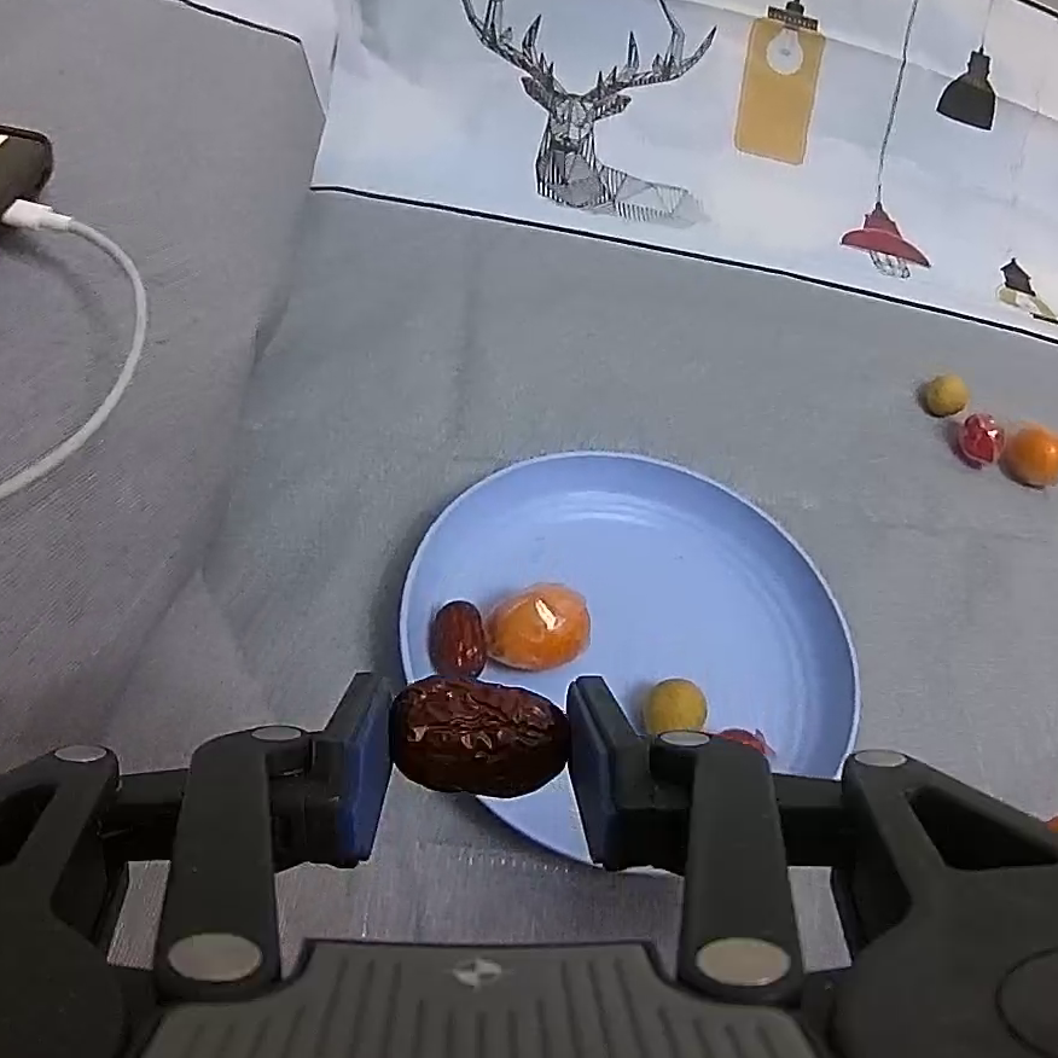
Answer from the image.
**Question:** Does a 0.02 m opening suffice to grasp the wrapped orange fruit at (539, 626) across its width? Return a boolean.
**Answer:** false

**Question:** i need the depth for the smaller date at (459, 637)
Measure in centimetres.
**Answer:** About 34.6 cm.

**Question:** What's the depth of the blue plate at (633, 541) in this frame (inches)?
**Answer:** The camera is 16.1 in from the blue plate at (633, 541).

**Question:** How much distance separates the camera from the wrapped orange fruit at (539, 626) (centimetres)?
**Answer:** The depth is 34.5 cm.

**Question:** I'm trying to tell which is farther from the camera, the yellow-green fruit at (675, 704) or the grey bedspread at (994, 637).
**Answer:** It would be the grey bedspread.

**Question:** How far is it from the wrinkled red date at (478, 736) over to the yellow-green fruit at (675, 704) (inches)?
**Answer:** Around 8.9 in.

